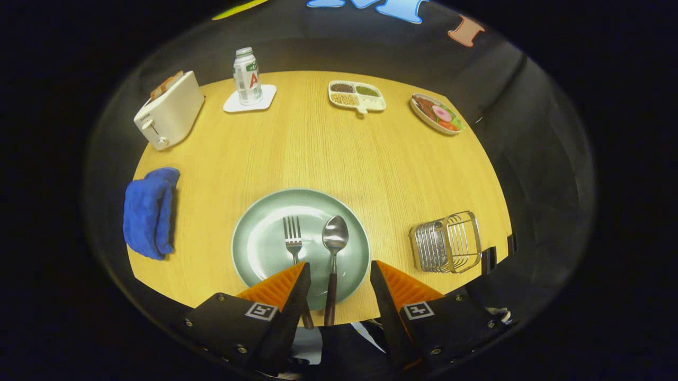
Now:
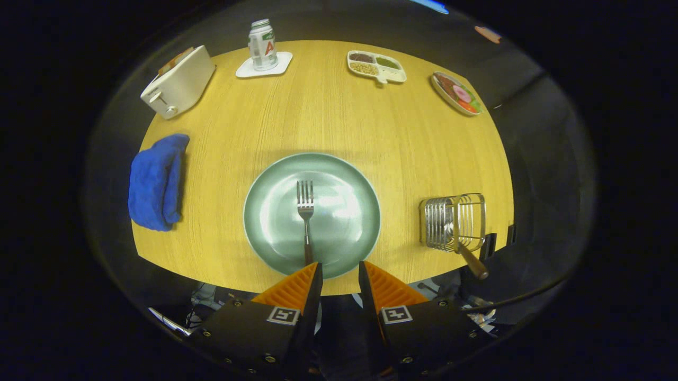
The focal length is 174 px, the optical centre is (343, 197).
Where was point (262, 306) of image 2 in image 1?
on the gripper
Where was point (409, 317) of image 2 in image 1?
on the gripper
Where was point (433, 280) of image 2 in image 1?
hidden
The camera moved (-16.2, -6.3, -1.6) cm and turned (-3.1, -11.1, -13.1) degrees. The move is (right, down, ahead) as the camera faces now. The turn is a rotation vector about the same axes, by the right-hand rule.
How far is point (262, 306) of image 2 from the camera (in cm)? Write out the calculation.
Match in image 1: it moves with the camera, so can't triangulate
Depth by eye: about 6.7 cm
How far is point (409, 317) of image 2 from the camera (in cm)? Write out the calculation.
Match in image 1: it moves with the camera, so can't triangulate
Depth by eye: about 5.9 cm
